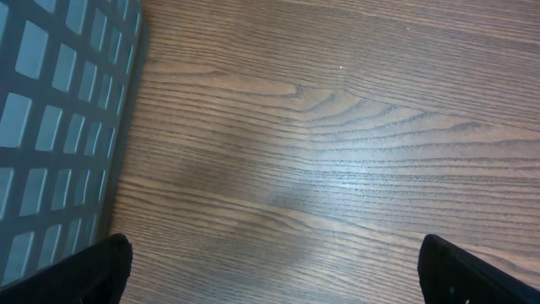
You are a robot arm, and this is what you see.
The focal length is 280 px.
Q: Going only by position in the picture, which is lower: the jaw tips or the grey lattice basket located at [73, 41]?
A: the jaw tips
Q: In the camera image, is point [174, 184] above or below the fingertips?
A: above
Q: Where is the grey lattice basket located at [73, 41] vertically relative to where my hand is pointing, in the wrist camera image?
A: up by 6.0 centimeters
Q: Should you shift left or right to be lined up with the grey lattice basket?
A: left
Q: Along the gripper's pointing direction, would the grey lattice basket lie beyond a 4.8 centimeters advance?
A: yes
